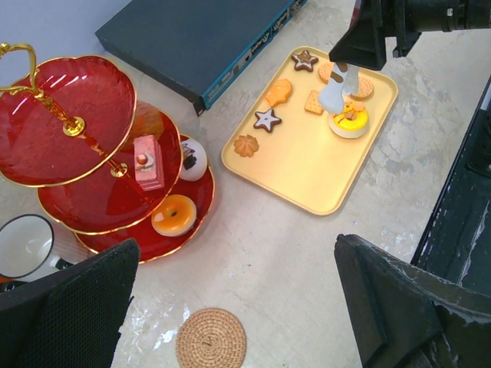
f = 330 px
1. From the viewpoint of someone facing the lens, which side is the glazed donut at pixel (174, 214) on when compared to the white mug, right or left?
left
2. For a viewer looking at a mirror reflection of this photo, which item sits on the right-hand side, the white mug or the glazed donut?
the white mug
